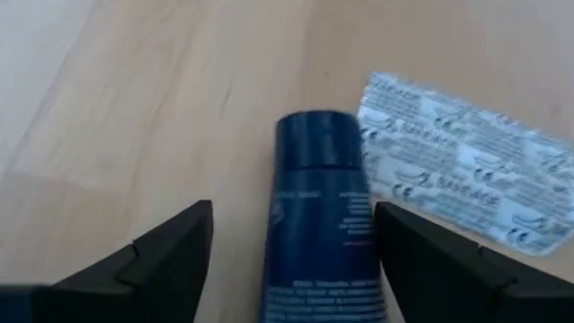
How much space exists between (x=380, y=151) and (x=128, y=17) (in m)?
0.118

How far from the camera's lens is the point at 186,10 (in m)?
0.147

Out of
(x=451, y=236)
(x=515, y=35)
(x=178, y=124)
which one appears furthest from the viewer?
(x=515, y=35)

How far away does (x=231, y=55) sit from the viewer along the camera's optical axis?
0.141m

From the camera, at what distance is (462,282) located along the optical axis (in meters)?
0.069

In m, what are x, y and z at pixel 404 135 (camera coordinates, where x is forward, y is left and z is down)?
(0.136, -0.045, -0.010)

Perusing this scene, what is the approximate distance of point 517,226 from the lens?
0.422ft

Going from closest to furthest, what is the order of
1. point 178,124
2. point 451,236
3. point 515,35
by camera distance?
point 451,236, point 178,124, point 515,35

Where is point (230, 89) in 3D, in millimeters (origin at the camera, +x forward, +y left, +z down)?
(135, 23, -29)

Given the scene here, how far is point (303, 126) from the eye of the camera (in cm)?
10.8

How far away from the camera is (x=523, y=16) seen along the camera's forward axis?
175mm

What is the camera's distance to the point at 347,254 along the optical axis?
9.4 cm

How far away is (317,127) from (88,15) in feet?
0.365

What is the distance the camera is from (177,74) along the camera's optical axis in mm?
134

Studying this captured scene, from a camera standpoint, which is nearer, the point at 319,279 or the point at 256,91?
the point at 319,279

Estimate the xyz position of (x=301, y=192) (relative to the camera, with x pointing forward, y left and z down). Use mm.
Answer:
(100, -4, 9)

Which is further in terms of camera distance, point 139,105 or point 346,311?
point 139,105

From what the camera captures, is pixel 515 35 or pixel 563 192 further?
pixel 515 35

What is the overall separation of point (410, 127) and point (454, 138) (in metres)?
0.018

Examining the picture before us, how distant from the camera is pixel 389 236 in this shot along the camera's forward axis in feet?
0.321

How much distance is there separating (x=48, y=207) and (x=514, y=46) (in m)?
0.206

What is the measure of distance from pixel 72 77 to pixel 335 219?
0.367 ft

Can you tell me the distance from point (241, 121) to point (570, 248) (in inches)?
5.06
